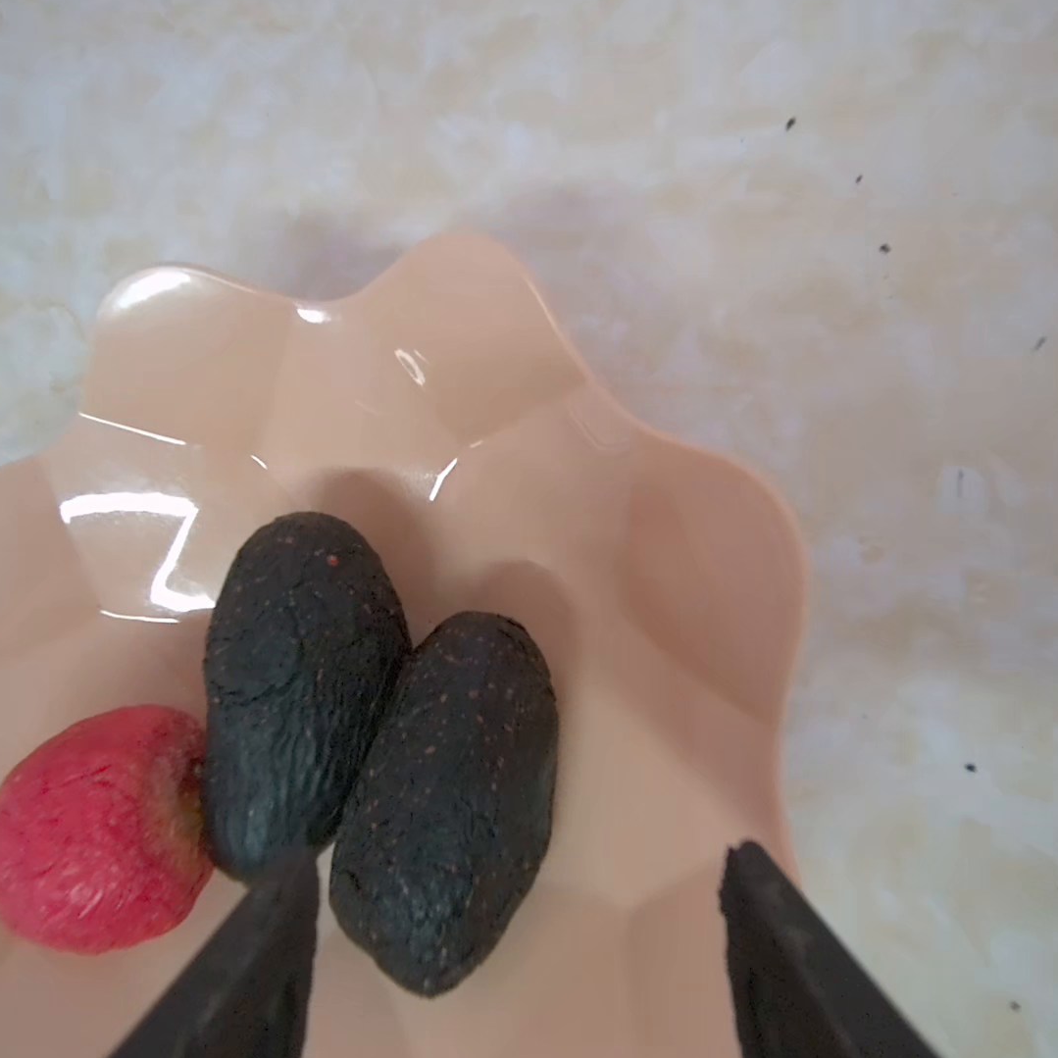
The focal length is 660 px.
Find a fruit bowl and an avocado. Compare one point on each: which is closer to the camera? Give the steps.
Fruit bowl: pixel (412, 409), depth ≈ 19.4 cm
Avocado: pixel (444, 833), depth ≈ 15.0 cm
Depths: 15.0 < 19.4
Closer: avocado
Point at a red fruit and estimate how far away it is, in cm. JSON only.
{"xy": [91, 845], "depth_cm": 15.5}
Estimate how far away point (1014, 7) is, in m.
0.224
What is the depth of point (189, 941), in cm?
18.9
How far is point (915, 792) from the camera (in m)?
0.179
